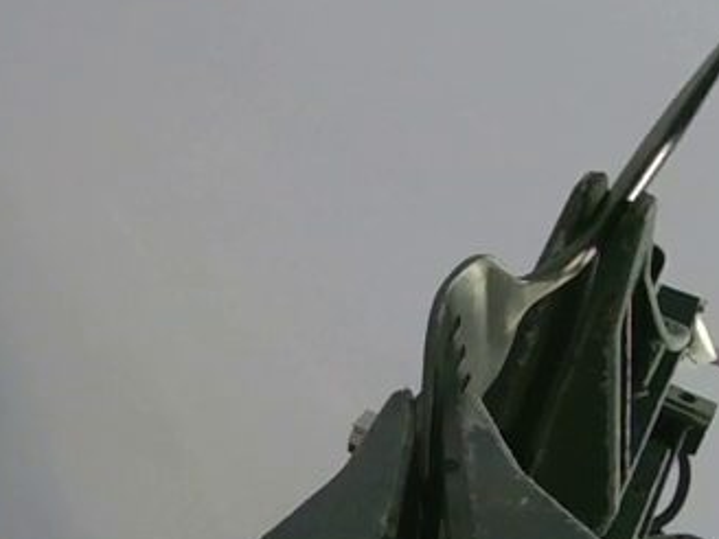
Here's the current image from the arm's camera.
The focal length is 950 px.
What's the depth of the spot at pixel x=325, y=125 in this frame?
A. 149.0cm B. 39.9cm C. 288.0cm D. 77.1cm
D
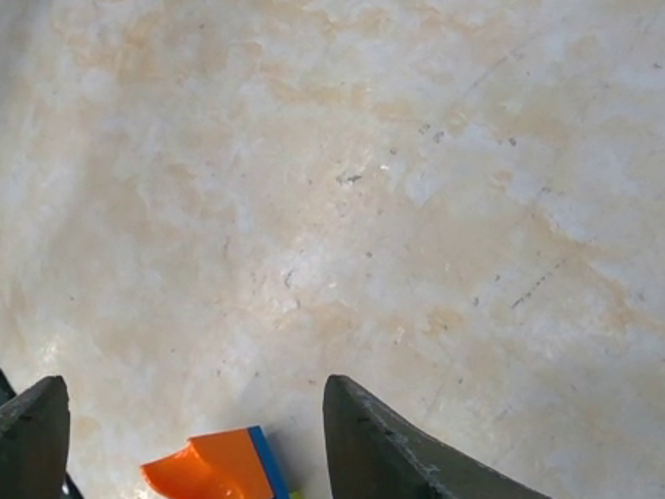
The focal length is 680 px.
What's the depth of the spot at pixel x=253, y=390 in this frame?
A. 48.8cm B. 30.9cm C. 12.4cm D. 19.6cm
B
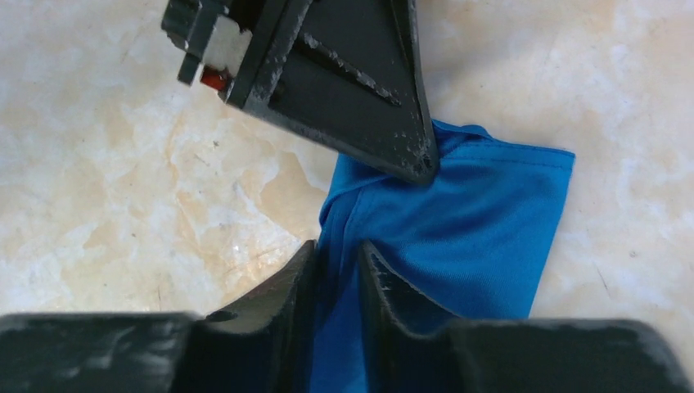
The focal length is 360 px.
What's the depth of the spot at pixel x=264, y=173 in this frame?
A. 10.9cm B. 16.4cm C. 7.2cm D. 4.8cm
B
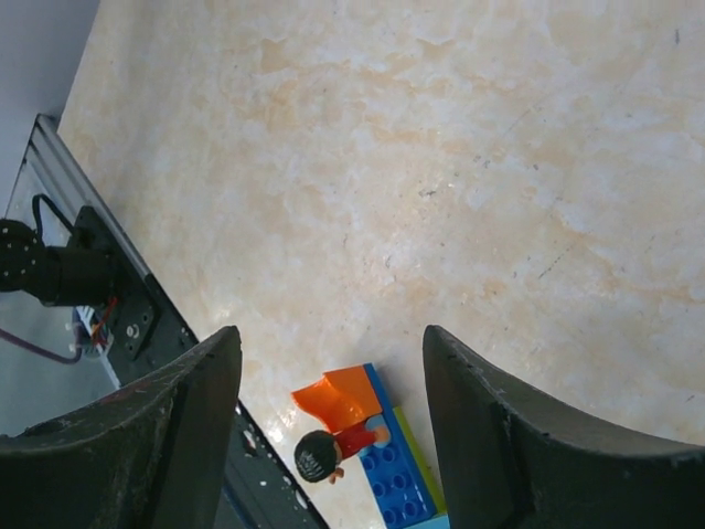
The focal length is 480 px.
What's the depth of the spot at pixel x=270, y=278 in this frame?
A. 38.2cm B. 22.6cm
A
